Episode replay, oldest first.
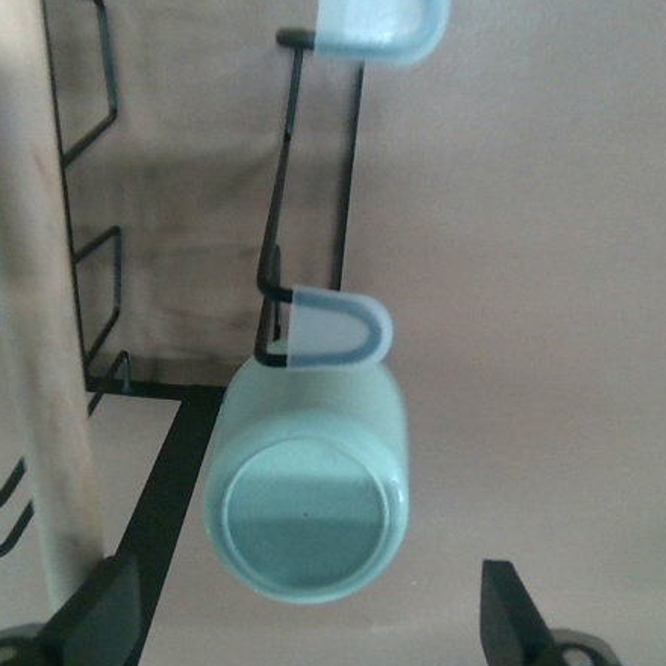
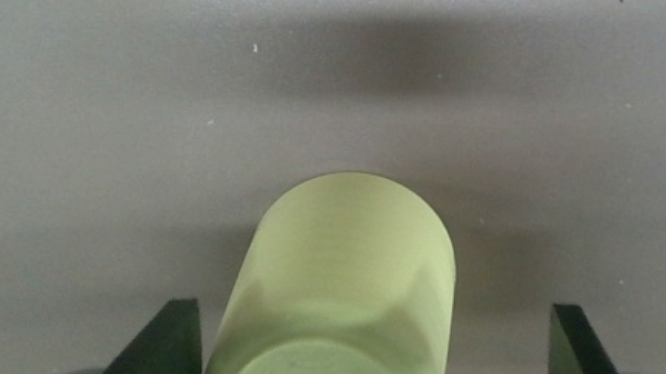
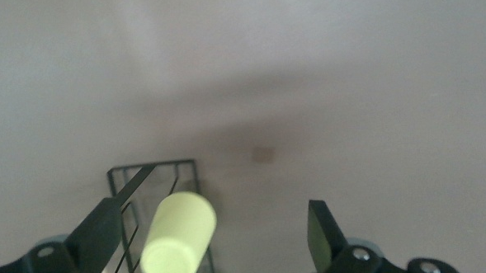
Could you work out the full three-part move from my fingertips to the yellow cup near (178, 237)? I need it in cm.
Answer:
It's 4.0cm to the left, 8.3cm down and 10.7cm forward.
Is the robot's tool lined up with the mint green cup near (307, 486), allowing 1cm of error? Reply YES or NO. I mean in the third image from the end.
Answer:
NO.
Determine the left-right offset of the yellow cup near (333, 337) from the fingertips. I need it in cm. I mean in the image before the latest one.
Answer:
Something like 0.8cm to the left.
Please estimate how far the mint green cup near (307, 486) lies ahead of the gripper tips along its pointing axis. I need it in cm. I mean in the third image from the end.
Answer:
1.4cm from the fingertips.
